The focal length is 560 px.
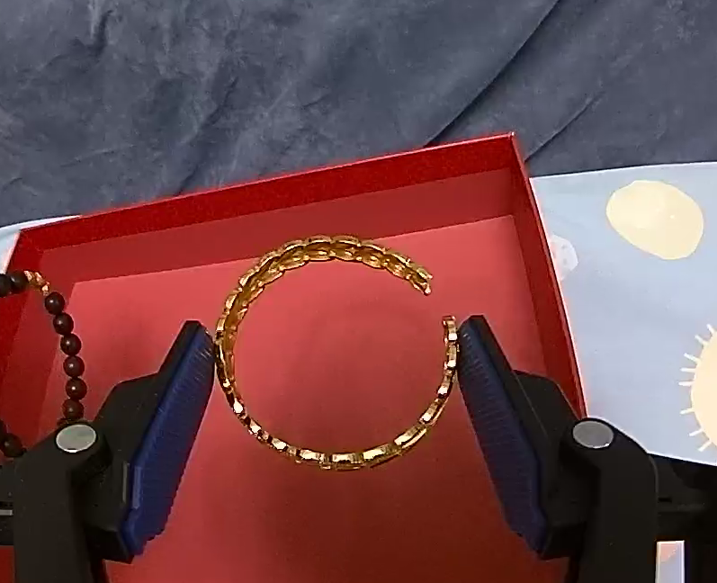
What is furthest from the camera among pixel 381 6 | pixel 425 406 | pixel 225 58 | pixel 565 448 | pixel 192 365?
pixel 225 58

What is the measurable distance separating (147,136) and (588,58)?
0.61 meters

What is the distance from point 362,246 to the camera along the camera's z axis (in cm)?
14.7

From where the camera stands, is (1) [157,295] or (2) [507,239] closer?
(2) [507,239]

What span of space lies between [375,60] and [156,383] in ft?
1.93

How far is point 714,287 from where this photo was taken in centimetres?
20.3

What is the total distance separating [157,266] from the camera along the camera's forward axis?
0.27m

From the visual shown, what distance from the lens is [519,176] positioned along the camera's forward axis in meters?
0.19

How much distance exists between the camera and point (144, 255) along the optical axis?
25.8 cm

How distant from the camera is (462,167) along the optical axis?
0.21 meters

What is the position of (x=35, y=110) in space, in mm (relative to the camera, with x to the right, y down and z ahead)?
(-502, -262, 719)

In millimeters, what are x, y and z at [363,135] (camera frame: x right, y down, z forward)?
(7, -195, 677)

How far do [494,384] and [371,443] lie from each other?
113mm

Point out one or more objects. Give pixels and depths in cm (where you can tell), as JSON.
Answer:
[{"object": "red tray", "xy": [536, 252]}, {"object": "gold open cuff", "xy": [330, 346], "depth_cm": 22.9}]

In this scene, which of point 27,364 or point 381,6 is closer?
point 27,364

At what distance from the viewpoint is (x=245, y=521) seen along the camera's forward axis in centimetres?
20.1

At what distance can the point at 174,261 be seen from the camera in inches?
10.31

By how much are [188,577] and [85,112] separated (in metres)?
0.73
